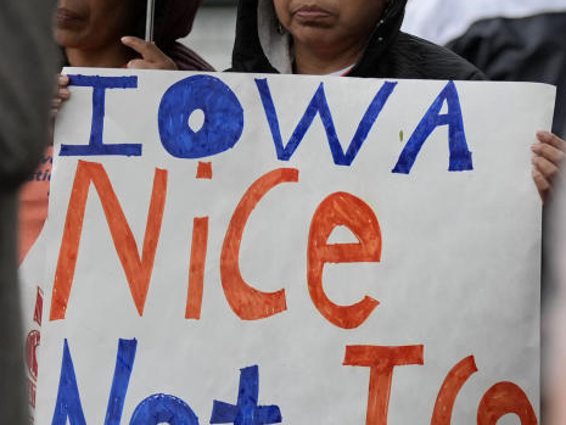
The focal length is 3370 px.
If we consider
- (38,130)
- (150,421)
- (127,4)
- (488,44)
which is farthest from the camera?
(488,44)

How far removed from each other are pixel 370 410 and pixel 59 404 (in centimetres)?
62

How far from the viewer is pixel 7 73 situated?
12.7 ft

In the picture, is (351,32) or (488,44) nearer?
(351,32)

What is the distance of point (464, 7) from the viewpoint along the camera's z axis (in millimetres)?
10265

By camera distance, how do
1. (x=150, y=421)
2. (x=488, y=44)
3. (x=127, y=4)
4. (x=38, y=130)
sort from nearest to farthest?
1. (x=38, y=130)
2. (x=150, y=421)
3. (x=127, y=4)
4. (x=488, y=44)

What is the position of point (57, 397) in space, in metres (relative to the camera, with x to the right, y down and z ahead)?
(-0.45, 0.37, 6.73)

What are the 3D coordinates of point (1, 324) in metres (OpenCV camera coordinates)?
(-0.34, 0.13, 4.07)

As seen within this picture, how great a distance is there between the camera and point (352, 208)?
22.2ft

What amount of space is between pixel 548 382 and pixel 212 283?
79 cm

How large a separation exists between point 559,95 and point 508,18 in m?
0.55

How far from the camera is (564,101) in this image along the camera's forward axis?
31.6 feet

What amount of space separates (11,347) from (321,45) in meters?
3.21

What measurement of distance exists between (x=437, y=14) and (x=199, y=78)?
11.4 feet

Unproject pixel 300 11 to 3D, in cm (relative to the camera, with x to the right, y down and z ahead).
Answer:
(4, -43, 719)

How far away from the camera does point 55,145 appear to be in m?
6.90

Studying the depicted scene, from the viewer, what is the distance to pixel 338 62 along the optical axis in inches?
289

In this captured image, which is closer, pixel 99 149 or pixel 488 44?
pixel 99 149

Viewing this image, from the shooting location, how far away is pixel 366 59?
7.20m

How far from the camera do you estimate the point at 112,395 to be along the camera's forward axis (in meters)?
6.73

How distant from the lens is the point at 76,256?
6799 millimetres

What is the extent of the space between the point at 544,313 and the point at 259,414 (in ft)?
2.35

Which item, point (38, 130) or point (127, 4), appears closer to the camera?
point (38, 130)
